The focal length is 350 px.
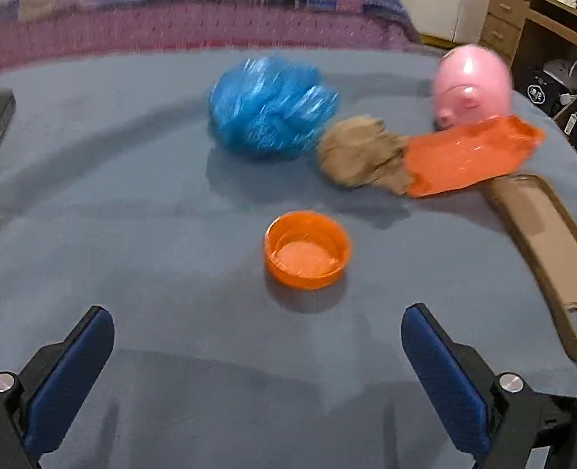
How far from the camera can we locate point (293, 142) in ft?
0.66

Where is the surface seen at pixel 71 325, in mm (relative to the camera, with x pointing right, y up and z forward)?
(-94, -42, 130)

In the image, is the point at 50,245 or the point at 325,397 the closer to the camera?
the point at 325,397

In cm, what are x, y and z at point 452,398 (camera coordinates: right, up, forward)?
(4.2, -4.2, 7.6)

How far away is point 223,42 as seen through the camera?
0.96 meters

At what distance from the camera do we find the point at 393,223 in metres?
0.19

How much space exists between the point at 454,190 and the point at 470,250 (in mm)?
54

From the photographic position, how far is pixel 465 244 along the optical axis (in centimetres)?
19.0

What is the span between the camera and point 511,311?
160mm

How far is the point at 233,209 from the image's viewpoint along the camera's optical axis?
0.19m

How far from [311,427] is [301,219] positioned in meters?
0.10

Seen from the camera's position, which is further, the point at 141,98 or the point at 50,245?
the point at 141,98

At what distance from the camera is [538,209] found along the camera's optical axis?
21.6 centimetres

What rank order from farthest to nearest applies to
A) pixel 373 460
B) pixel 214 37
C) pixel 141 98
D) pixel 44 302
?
pixel 214 37
pixel 141 98
pixel 44 302
pixel 373 460

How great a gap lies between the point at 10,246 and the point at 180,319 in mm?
110

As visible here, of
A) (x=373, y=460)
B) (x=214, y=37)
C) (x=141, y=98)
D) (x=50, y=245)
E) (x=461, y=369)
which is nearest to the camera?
(x=461, y=369)

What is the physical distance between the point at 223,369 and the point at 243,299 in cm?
3.4

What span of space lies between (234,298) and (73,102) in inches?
9.08

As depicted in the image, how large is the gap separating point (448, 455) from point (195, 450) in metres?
0.10

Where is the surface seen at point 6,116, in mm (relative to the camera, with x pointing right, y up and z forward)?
(-239, 98, 217)

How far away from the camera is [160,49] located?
0.95 meters

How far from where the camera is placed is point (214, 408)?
11.9 cm

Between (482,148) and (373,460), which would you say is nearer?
(373,460)
